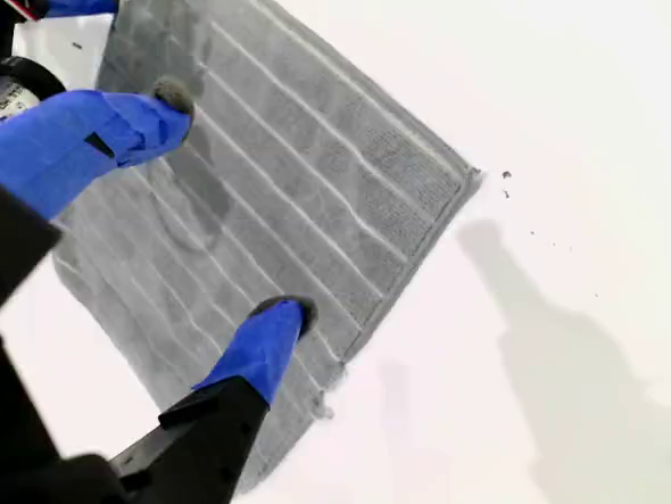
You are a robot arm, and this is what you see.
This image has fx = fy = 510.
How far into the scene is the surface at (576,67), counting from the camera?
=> 8.4 inches.
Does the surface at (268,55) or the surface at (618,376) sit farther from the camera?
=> The surface at (268,55).
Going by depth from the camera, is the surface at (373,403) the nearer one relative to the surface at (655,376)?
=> No.
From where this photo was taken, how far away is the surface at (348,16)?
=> 10.8 inches.
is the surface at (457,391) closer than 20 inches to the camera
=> Yes.
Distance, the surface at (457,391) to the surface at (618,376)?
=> 2.9 inches.
